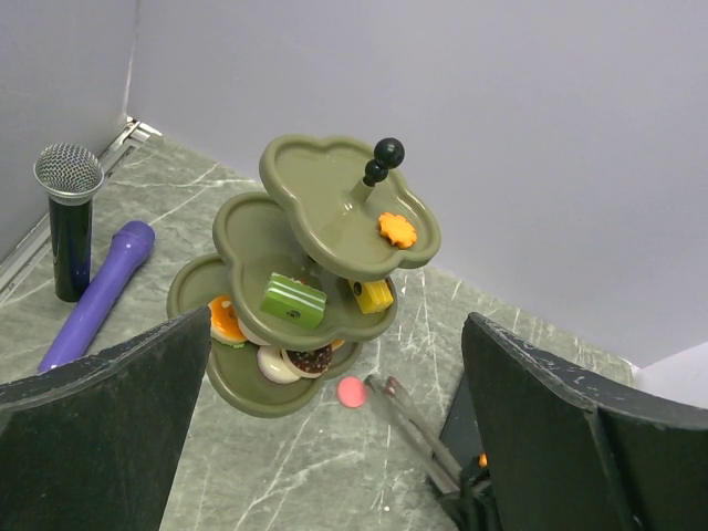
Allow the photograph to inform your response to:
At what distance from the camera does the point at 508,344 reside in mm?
109

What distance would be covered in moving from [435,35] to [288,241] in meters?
0.332

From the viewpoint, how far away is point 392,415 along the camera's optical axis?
630mm

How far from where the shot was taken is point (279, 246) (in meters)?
0.524

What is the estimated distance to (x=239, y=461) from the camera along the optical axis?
1.651 feet

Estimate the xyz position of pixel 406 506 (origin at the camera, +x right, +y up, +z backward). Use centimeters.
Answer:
(7.1, -31.2, -56.4)

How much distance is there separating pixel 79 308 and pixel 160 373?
0.458m

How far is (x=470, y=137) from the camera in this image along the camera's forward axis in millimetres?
658

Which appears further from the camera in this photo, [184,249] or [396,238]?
[184,249]

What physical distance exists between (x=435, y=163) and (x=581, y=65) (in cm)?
23.7

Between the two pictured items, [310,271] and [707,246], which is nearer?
[310,271]

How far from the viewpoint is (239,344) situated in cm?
56.6

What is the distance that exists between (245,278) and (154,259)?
202 mm

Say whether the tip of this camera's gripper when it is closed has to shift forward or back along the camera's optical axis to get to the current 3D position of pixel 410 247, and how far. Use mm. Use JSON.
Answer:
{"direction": "forward", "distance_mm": 300}

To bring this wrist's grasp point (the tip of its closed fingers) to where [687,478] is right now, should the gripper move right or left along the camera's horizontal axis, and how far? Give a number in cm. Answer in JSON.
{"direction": "right", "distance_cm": 4.7}

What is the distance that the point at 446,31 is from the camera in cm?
55.7

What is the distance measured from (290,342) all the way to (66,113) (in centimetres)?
41.9

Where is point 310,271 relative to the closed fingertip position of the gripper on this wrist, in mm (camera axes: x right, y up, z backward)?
(-45, 14, -373)

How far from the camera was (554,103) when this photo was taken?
1.972ft

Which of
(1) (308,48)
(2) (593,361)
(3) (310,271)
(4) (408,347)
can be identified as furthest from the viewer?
(2) (593,361)

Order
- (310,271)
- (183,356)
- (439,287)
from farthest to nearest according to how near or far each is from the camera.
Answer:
1. (439,287)
2. (310,271)
3. (183,356)

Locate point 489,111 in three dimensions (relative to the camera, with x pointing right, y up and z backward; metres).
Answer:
(0.198, 0.227, -0.624)

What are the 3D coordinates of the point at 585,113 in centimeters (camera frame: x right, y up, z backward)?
(32.8, 21.8, -60.4)

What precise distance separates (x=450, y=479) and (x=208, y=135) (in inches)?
25.38

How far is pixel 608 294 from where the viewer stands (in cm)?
84.6

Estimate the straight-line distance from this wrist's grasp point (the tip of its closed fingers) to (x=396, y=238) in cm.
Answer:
29.0

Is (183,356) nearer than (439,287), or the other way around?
(183,356)
